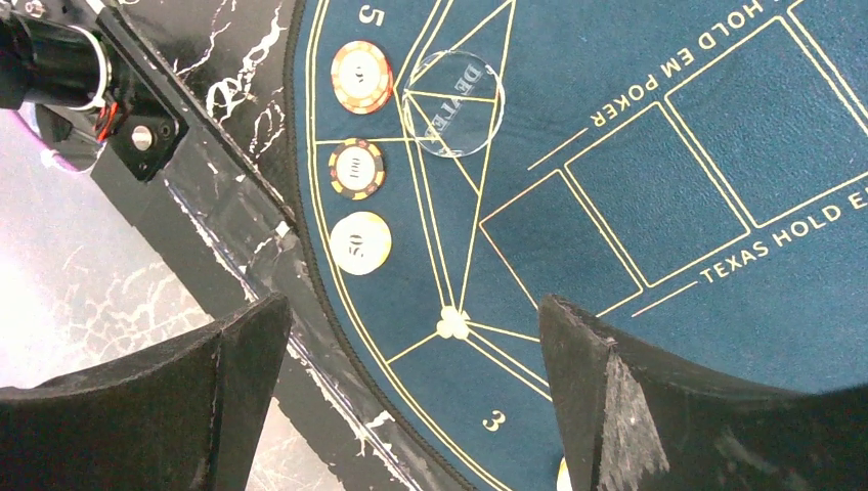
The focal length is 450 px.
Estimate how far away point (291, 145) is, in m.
0.320
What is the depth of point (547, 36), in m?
0.253
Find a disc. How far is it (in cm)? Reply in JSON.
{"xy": [356, 169], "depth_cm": 29.6}
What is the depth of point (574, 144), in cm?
25.9
